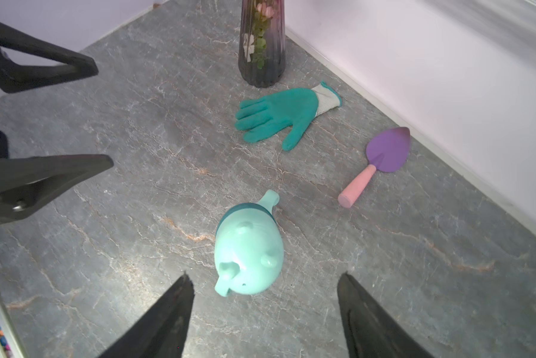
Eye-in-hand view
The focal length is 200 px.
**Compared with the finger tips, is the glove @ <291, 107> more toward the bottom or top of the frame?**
The glove @ <291, 107> is closer to the top edge than the finger tips.

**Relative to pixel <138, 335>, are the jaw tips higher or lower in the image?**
In the image, the jaw tips appear higher than pixel <138, 335>.

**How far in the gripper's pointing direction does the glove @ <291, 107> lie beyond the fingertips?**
36 centimetres along the approach axis.

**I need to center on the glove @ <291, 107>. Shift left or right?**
Right!

